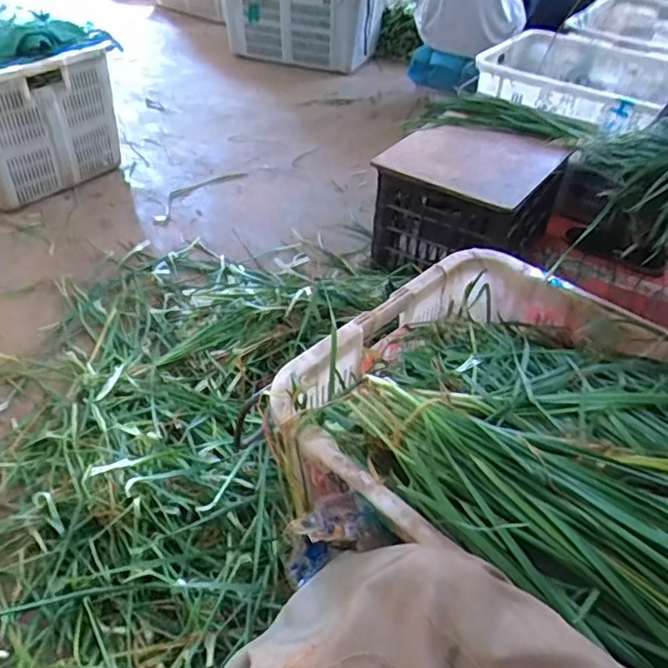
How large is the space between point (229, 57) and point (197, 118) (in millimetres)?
651

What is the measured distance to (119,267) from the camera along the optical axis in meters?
1.42

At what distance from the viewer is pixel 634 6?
7.546 feet

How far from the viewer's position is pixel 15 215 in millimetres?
1591

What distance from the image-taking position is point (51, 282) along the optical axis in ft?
4.49

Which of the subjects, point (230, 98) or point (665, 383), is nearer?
point (665, 383)

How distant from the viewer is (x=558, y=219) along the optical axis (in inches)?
57.86

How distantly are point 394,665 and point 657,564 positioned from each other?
0.24 metres

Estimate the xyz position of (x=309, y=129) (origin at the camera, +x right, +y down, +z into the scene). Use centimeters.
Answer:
(-8.9, -73.5, 209.2)

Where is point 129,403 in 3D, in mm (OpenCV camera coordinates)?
(-366, 124, 1041)

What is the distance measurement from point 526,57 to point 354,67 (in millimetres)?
871

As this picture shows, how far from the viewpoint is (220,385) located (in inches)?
43.57

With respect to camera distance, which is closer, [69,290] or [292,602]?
[292,602]

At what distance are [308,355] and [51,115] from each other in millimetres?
1241

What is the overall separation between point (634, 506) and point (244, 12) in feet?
8.30

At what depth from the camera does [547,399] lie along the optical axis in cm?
68.9

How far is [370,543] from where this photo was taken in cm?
56.1

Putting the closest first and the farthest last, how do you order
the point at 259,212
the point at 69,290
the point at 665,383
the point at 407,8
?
the point at 665,383
the point at 69,290
the point at 259,212
the point at 407,8

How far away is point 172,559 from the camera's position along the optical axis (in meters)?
0.85

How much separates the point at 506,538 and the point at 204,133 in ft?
6.02

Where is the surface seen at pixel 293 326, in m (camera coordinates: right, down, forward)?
(-0.081, -0.014, 1.154)

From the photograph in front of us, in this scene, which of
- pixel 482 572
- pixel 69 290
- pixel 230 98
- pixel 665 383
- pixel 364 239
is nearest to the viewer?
pixel 482 572

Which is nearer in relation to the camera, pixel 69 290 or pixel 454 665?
pixel 454 665
